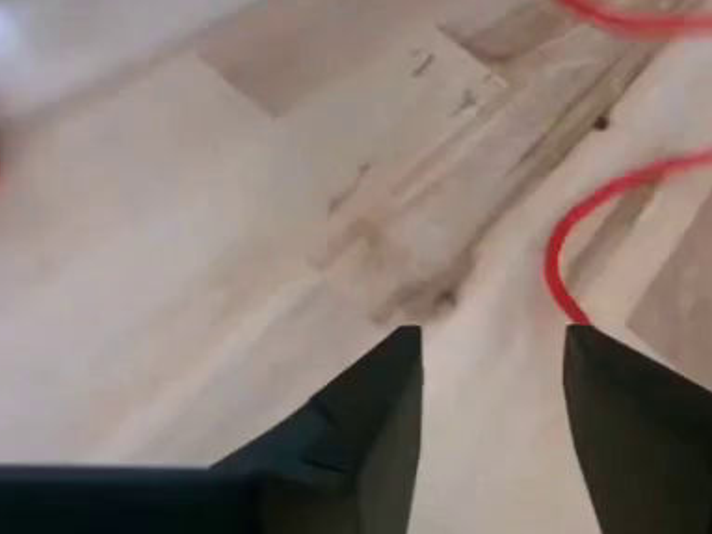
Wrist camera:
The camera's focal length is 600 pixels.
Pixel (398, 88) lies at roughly 0.222m from the camera.
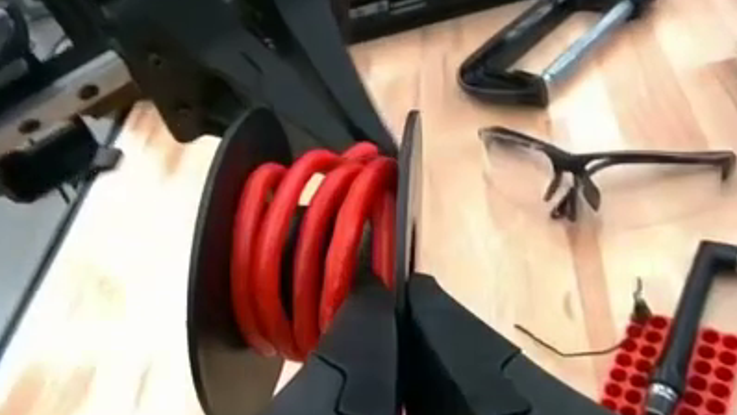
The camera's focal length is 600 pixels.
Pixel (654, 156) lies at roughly 0.352m from the camera.
